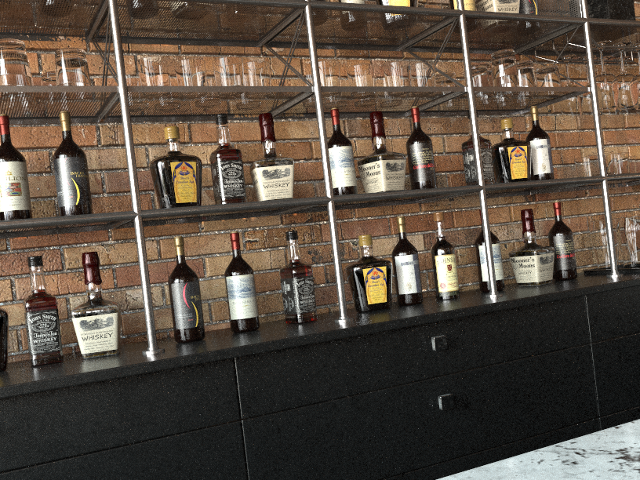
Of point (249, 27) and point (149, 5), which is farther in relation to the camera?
point (249, 27)

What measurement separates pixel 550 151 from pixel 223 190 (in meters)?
1.30

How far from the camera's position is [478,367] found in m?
2.09

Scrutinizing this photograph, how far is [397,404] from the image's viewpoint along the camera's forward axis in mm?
1932

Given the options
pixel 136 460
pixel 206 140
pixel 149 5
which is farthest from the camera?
pixel 206 140

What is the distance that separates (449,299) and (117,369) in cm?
120

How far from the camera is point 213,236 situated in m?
2.23

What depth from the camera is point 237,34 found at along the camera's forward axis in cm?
224

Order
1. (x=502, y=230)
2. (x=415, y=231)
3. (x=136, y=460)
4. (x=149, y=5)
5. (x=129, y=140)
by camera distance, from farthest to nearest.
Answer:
(x=502, y=230) → (x=415, y=231) → (x=149, y=5) → (x=129, y=140) → (x=136, y=460)

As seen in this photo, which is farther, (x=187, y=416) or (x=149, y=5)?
(x=149, y=5)

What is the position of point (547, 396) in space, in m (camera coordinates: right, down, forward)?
(0.71, 0.49, 2.19)

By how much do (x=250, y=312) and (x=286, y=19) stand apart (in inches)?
35.7

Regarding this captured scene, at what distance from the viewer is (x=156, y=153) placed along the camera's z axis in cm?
216

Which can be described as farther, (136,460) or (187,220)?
(187,220)

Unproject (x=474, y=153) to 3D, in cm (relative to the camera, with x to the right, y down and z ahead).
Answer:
(50, -28, 229)

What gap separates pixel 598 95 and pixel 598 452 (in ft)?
7.61

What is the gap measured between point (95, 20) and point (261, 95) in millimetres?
511

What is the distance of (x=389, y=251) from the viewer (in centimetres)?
253

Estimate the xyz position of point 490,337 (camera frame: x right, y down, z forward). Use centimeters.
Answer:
(51, 29, 210)

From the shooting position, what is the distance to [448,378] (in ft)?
6.63

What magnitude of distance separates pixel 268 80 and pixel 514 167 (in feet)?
3.24

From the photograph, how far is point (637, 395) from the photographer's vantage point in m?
2.37

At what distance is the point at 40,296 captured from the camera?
1760 mm
